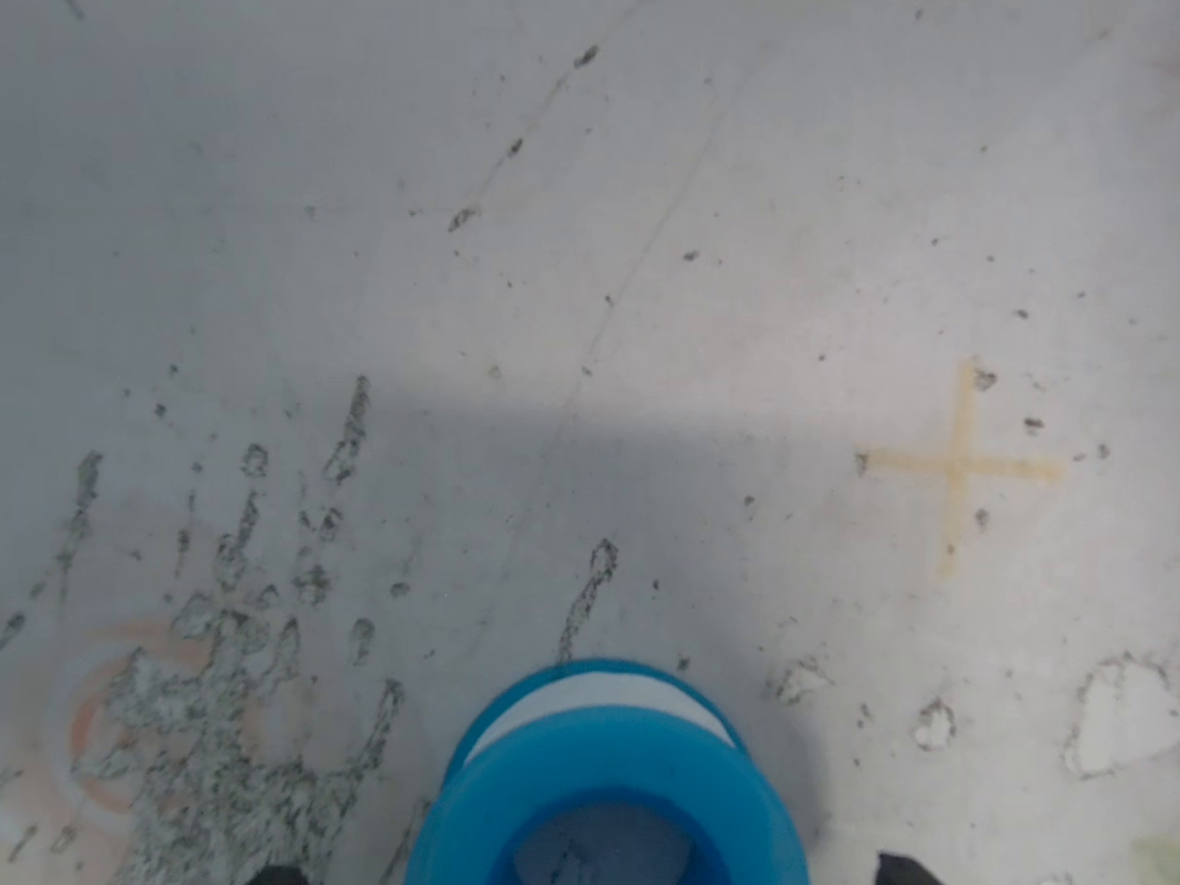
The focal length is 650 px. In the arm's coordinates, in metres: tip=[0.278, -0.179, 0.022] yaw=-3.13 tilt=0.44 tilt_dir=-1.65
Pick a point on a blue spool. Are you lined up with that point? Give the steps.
Blue spool: pixel (605, 757)
Going straight down, the gripper lands at: (582, 833)
Error right in the picture ≈ 0.002 m
Error up in the picture ≈ 0.020 m
Picture right, in the arm's axes = (cos(yaw), sin(yaw)) = (cos(-3.13), sin(-3.13)) = (-1.000, -0.012)
Picture up, in the arm's axes = (-sin(yaw), cos(yaw)) = (0.012, -1.000)
Move = error right × picture right + error up × picture up = 0.002 × (-1.000, -0.012) + 0.020 × (0.012, -1.000) = (-0.002, -0.020) m
New position = tip + move = (0.278, -0.179) + (-0.002, -0.020) = (0.276, -0.199) m
Length of the move = √((-0.002)² + (-0.020)²) = 0.02010 m
Lined up (within 0.02 m)? 0.02010 ≥ 0.02, so no
